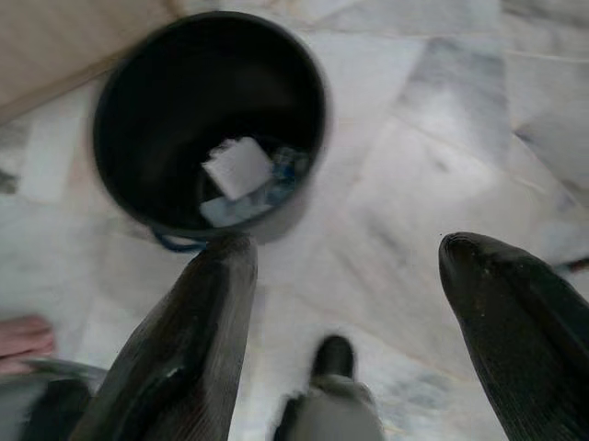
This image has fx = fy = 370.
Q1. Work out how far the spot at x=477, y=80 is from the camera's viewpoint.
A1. 70.6 centimeters

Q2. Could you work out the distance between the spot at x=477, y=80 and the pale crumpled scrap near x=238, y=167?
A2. 48.0 centimeters

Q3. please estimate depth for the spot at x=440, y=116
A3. 70.1 centimeters

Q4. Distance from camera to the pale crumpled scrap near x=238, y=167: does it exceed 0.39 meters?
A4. yes

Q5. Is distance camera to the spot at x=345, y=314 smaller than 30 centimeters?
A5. no

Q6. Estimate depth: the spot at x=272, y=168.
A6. 68.4 centimeters

